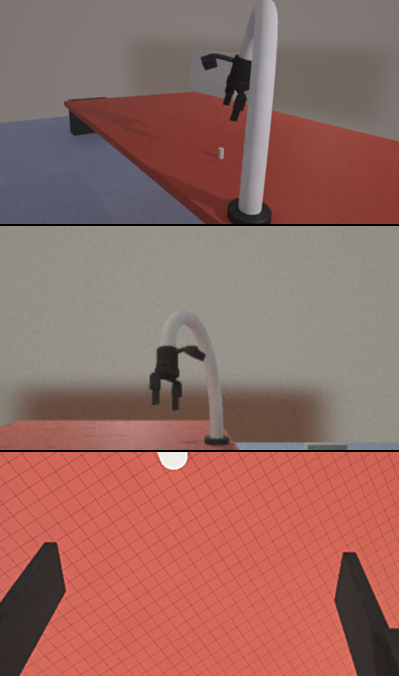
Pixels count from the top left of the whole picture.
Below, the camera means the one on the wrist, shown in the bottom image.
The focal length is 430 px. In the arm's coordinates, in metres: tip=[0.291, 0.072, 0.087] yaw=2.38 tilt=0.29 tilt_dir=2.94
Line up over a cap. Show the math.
Cap: at (171, 452)
Spot straight below the gripper: (162, 470)
Error right in the picture ~ 0.003 m
Error up in the picture ~ 0.018 m
Picture right, in the arm's axes = (cos(yaw), sin(yaw)) = (cos(2.38), sin(2.38)) = (-0.724, 0.690)
Picture up, in the arm's axes = (-sin(yaw), cos(yaw)) = (-0.690, -0.724)
Move = error right * picture right + error up * picture up = 0.003 * (-0.724, 0.690) + 0.018 * (-0.690, -0.724) = (-0.015, -0.011) m
New position = tip + move = (0.291, 0.072) + (-0.015, -0.011) = (0.276, 0.061) m
Length of the move = sqrt((-0.015)**2 + (-0.011)**2) = 0.019 m
Lined up already (within 0.02 m)? 0.019 < 0.02, so yes
